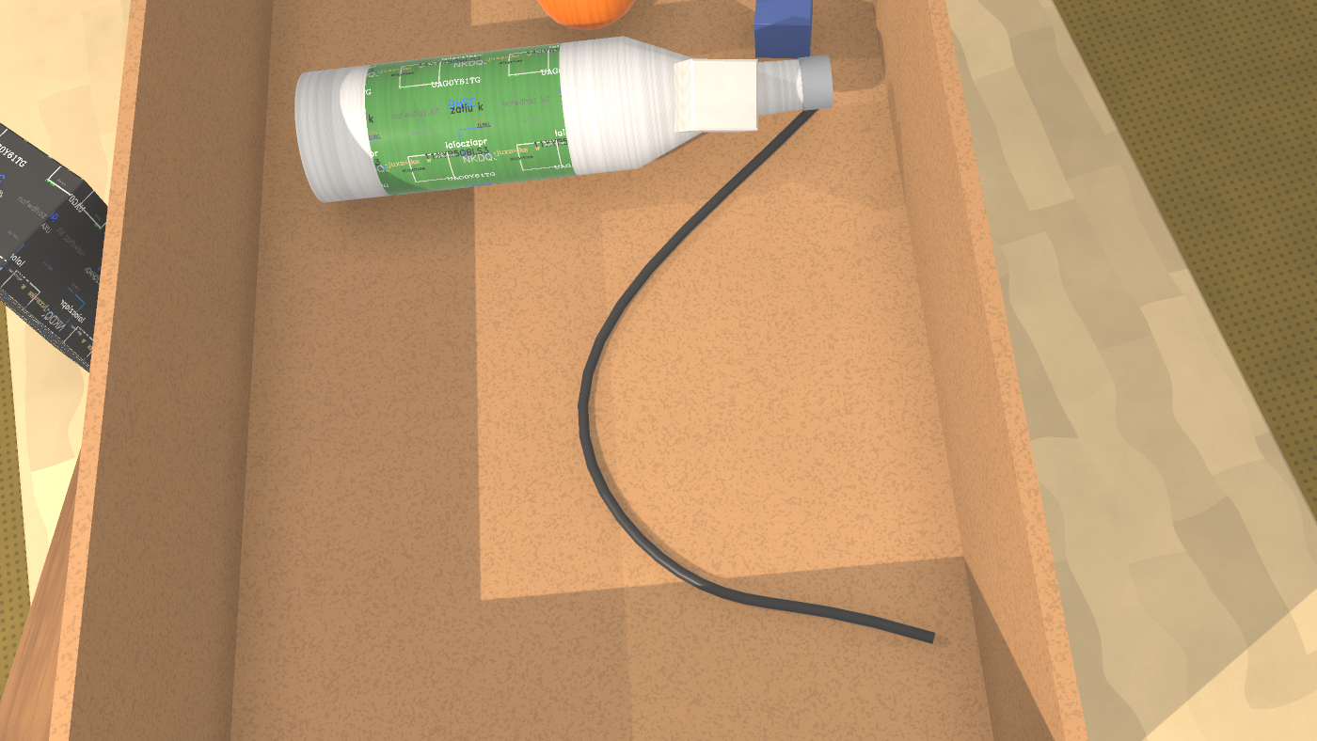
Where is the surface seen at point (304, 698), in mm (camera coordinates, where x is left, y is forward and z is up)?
(183, 711, -169)

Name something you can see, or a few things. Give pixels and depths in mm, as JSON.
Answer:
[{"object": "cube", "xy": [716, 95], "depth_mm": 739}, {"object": "block", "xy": [783, 28], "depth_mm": 818}]

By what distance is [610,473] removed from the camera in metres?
0.746

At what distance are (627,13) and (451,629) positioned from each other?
402mm

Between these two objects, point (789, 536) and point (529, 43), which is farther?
point (529, 43)

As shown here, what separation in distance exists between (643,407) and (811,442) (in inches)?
3.70

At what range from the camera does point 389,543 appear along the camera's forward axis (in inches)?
29.17

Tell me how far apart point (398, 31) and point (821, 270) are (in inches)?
12.59

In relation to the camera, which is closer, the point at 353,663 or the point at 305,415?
the point at 353,663

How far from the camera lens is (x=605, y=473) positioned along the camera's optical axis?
0.746 meters

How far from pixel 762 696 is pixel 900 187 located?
1.002 ft

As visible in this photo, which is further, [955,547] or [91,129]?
[91,129]

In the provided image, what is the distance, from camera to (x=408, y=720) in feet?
2.301

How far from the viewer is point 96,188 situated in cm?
85.8

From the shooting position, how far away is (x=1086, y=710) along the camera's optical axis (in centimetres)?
67.8

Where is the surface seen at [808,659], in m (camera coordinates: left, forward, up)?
(-0.076, 0.696, -0.146)

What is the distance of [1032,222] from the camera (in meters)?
0.790

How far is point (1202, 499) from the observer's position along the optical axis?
0.715 metres
